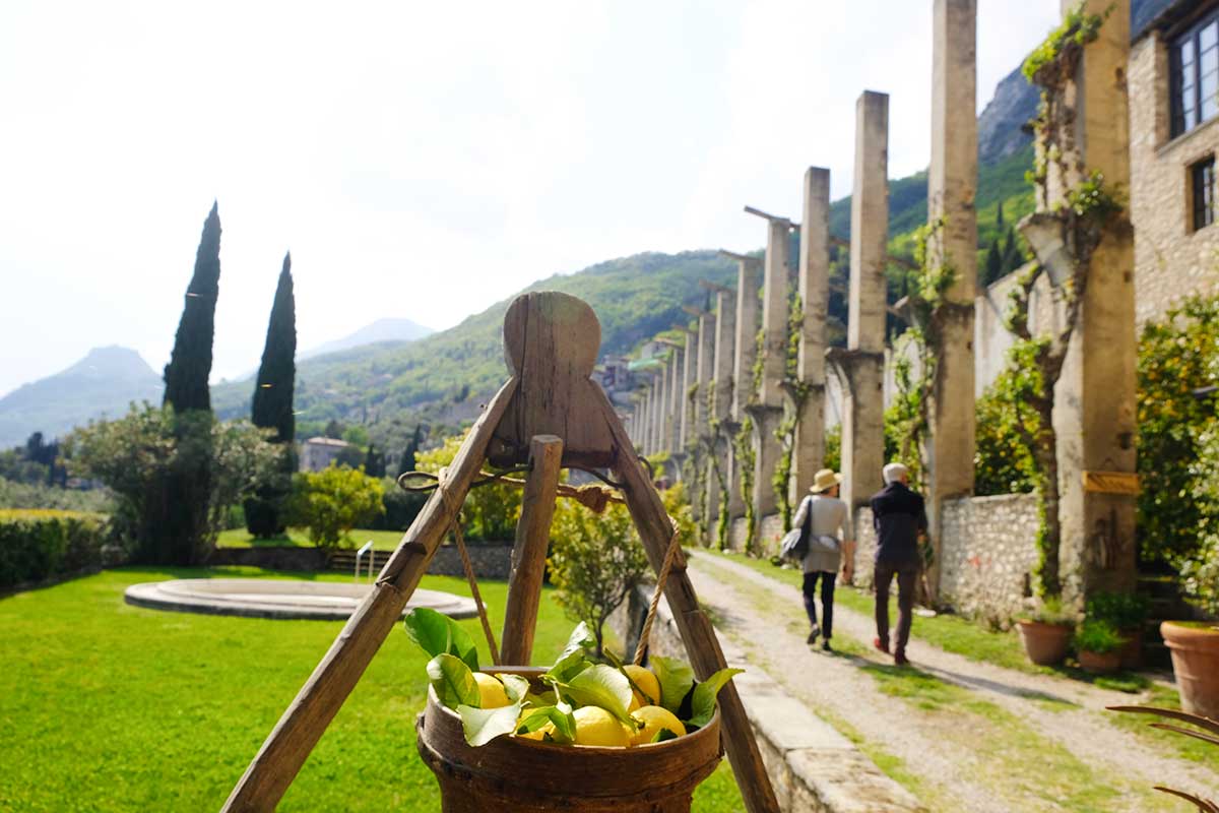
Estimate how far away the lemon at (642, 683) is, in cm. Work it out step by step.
Edge pixels: (635, 664), (647, 705)
True span ≈ 10.0 cm
Apparent span = √((647 − 635)² + (705 − 664)²) = 43 px
Focal length ≈ 760 px
Distance from the camera = focal length × true span / apparent span = 760 × 10.0 / 43 = 176.7 cm
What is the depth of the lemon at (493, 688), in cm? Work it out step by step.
Edge pixels: (485, 672), (493, 709)
True span ≈ 7.9 cm
Apparent span = √((493 − 485)² + (709 − 672)²) = 38 px
Distance from the camera = focal length × true span / apparent span = 760 × 7.9 / 38 = 158.0 cm
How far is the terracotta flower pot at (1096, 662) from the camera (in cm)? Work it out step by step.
Edge pixels: (1077, 661), (1122, 663)
True span ≈ 41.2 cm
Apparent span = √((1122 − 1077)² + (663 − 661)²) = 45 px
Distance from the camera = focal length × true span / apparent span = 760 × 41.2 / 45 = 695.8 cm
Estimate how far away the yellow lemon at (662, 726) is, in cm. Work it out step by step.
Edge pixels: (635, 732), (686, 732)
True span ≈ 10.8 cm
Apparent span = 686 − 635 = 51 px
Distance from the camera = focal length × true span / apparent span = 760 × 10.8 / 51 = 160.9 cm
